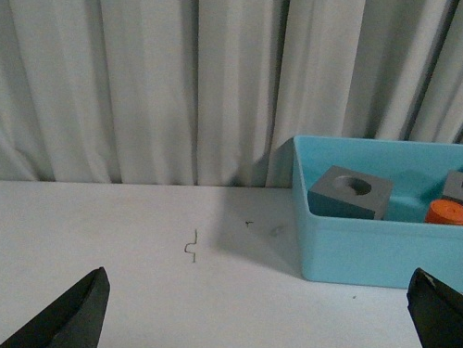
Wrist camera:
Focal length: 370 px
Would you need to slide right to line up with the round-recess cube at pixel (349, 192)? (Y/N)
Y
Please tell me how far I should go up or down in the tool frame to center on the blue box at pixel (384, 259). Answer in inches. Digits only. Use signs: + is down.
8.2
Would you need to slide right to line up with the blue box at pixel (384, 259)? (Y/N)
Y
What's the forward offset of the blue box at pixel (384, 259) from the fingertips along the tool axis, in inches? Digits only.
10.1
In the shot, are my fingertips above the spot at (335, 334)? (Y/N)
Y
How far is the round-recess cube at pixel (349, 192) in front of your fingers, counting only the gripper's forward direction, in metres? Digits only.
0.352
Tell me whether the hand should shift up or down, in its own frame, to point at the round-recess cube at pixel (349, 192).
down
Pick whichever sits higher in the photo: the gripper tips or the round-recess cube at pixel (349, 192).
the round-recess cube at pixel (349, 192)
